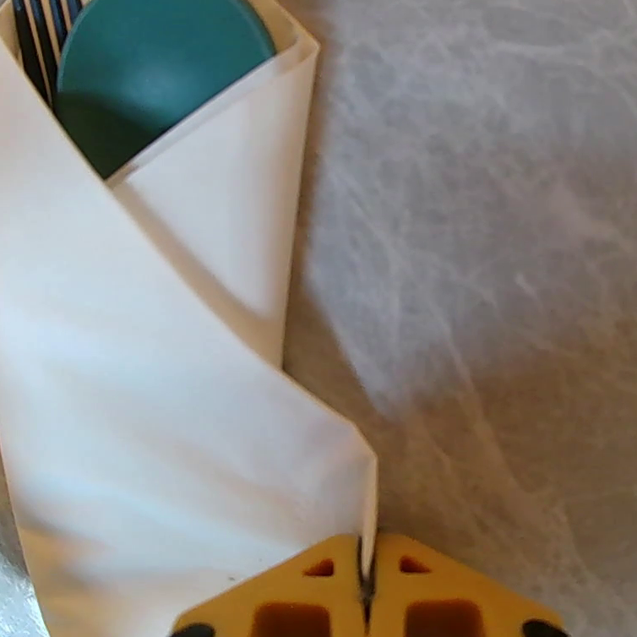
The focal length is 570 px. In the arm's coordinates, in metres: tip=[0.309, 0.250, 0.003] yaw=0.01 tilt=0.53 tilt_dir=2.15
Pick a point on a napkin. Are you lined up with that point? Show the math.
Napkin: pixel (169, 465)
Where the gripper would land: (371, 538)
Error right in the image ~ -0.037 m
Error up in the image ~ 0.011 m
Image right, in the arm's axes = (cos(yaw), sin(yaw)) = (cos(0.01), sin(0.01)) = (1.000, 0.010)
Image up, in the arm's axes = (-sin(yaw), cos(yaw)) = (-0.010, 1.000)
Move = error right * image right + error up * image up = -0.037 * (1.000, 0.010) + 0.011 * (-0.010, 1.000) = (-0.037, 0.011) m
New position = tip + move = (0.309, 0.250) + (-0.037, 0.011) = (0.272, 0.261) m
Distance to move = sqrt((-0.037)**2 + 0.011**2) = 0.039 m
Lined up (within 0.02 m)? 0.039 >= 0.02, so no
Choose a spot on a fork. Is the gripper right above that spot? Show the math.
Fork: pixel (38, 57)
Where the gripper would land: (371, 538)
Error right in the image ~ -0.070 m
Error up in the image ~ 0.092 m
Image right, in the arm's axes = (cos(yaw), sin(yaw)) = (cos(0.01), sin(0.01)) = (1.000, 0.010)
Image up, in the arm's axes = (-sin(yaw), cos(yaw)) = (-0.010, 1.000)
Move = error right * image right + error up * image up = -0.070 * (1.000, 0.010) + 0.092 * (-0.010, 1.000) = (-0.071, 0.091) m
New position = tip + move = (0.309, 0.250) + (-0.071, 0.091) = (0.238, 0.341) m
Distance to move = sqrt((-0.071)**2 + 0.091**2) = 0.115 m
Lined up (within 0.02 m)? 0.115 >= 0.02, so no
